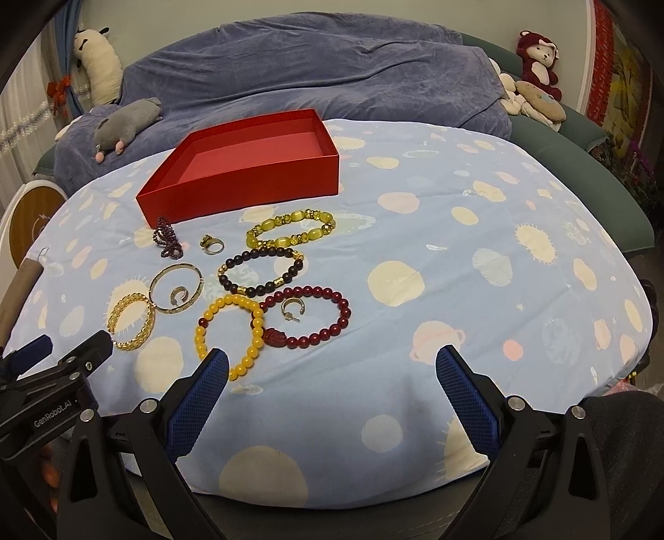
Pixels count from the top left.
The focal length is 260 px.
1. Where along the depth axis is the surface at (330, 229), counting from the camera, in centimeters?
~23.9 cm
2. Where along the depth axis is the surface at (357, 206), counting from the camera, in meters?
~0.268 m
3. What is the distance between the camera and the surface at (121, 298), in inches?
~7.7 in
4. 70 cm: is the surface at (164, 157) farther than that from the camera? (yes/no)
no
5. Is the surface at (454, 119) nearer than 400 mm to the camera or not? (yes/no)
no
